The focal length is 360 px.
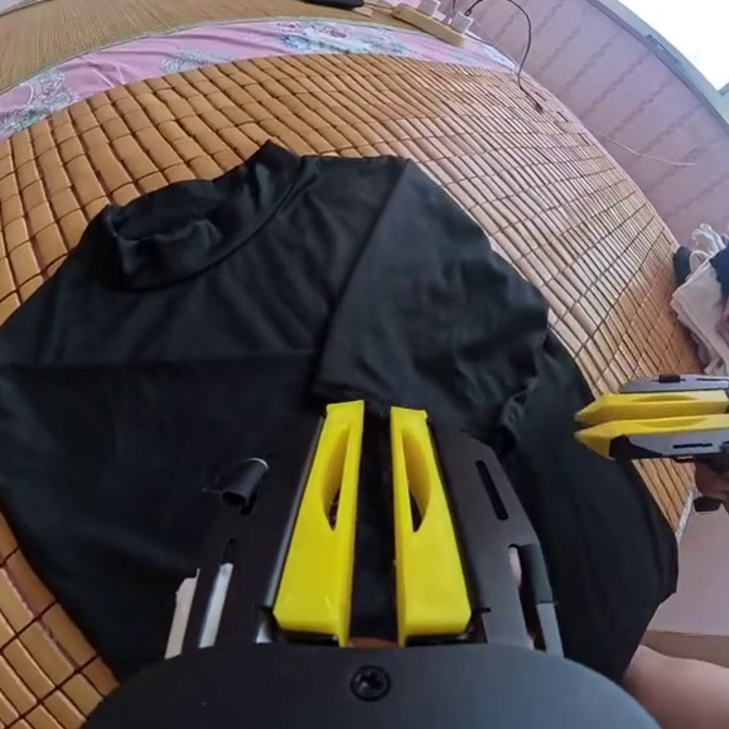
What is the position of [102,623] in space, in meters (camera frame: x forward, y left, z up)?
(0.143, 0.163, -0.149)

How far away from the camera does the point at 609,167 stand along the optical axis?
70.5 centimetres

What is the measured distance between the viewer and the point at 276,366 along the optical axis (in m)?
0.244

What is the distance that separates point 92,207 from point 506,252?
418 millimetres

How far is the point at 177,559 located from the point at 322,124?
444 millimetres

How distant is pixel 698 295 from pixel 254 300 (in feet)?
2.430

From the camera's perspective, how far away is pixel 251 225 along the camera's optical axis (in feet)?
0.897

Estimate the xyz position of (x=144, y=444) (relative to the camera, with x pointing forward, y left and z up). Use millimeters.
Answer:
(198, 140, -47)

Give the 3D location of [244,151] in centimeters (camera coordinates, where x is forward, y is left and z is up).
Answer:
(31.3, 12.1, 21.4)

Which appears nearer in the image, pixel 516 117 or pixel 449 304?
pixel 449 304

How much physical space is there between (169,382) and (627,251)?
2.349ft

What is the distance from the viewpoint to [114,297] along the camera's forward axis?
220 mm

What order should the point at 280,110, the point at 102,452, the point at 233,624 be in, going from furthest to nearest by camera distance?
the point at 280,110, the point at 102,452, the point at 233,624

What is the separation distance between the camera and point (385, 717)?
35 millimetres

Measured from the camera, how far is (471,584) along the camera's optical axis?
6.1 cm

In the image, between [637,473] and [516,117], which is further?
[516,117]

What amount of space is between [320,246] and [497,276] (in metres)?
0.177

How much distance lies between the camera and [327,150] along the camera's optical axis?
350 mm

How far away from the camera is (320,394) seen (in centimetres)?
24.6

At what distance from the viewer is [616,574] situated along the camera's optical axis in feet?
0.869

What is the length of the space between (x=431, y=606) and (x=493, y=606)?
0.040 ft

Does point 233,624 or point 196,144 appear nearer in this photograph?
point 233,624

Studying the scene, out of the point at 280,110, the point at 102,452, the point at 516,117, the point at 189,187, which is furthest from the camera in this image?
the point at 516,117
